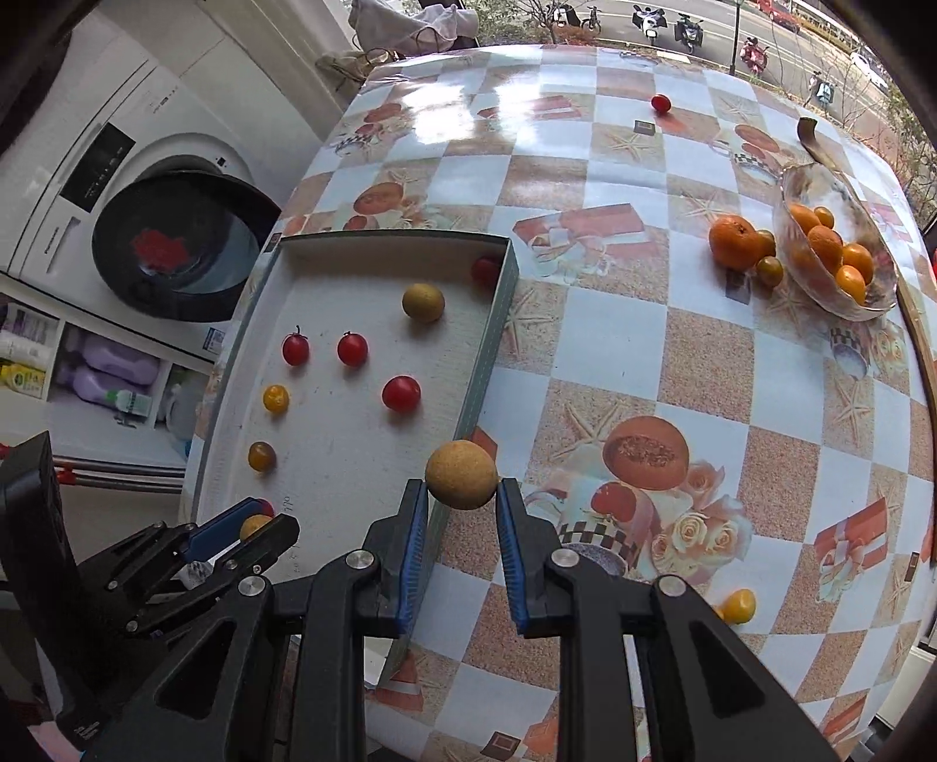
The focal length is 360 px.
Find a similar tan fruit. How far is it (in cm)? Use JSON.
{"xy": [461, 473], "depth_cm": 11.6}
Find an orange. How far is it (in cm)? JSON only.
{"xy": [732, 241], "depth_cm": 16.3}
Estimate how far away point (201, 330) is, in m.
0.791
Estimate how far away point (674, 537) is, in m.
0.168
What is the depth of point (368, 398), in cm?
24.0
